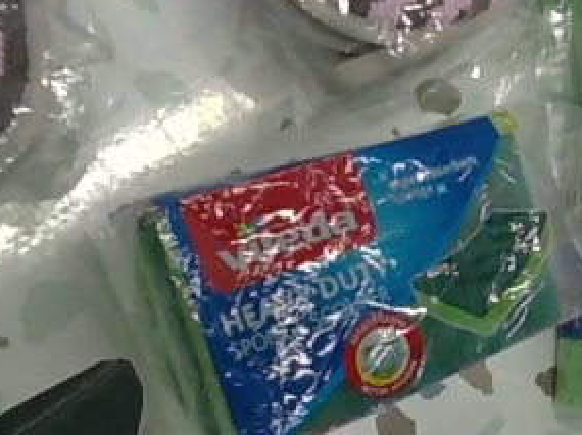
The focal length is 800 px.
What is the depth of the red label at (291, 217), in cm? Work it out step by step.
True size ≈ 5.0 cm
Edges: (197, 249), (367, 193)
Size in the image = √((367 − 197)² + (249 − 193)²) = 179 px
Depth = focal length × true size ÷ size in the image = 800 × 5.0 ÷ 179 = 22.3 cm
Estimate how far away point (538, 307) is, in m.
0.255
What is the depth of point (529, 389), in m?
0.328
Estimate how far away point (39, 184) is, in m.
0.243
